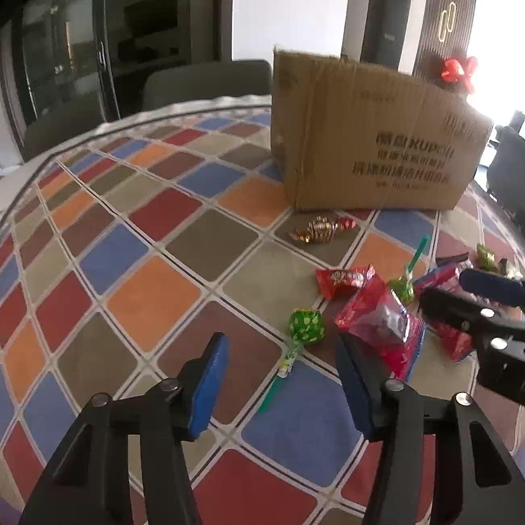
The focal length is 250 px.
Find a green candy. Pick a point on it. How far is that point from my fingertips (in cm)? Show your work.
Where the fingertips would meet: at (280, 339), depth ≈ 13.1 cm
Green candy: at (305, 323), depth ≈ 15.5 cm
Forward = object depth − fingertip depth = 15.5 − 13.1 = 2.4 cm
Right of the fingertips ≈ 1.6 cm
Down from the fingertips ≈ -0.4 cm
Distance = √(forward² + right² + down²) = √(2.4² + 1.6² + (-0.4)²) = 2.9 cm
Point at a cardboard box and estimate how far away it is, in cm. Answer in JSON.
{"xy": [361, 135], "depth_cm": 17.5}
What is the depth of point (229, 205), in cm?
24.9
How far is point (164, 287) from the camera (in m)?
0.188
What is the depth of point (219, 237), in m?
0.222
